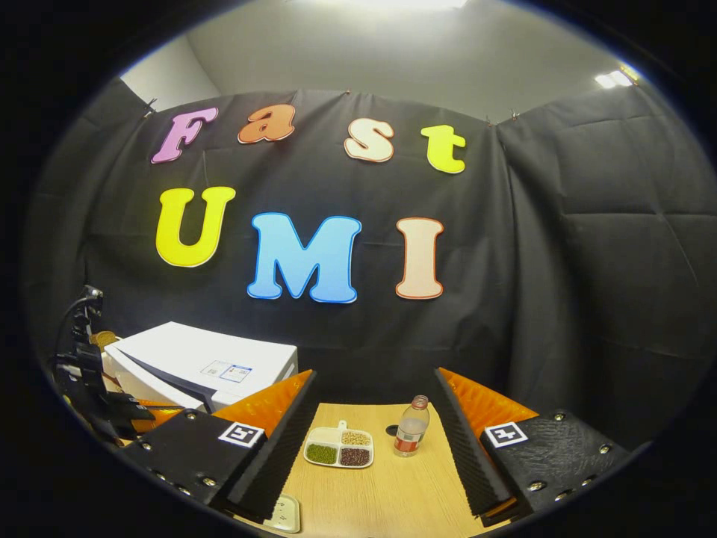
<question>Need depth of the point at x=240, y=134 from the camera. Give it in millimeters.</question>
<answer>663</answer>
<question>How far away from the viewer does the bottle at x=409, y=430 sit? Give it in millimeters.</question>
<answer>342</answer>
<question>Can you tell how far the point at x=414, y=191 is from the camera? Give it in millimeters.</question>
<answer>749</answer>
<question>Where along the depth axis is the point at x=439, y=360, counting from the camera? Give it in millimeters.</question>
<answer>730</answer>
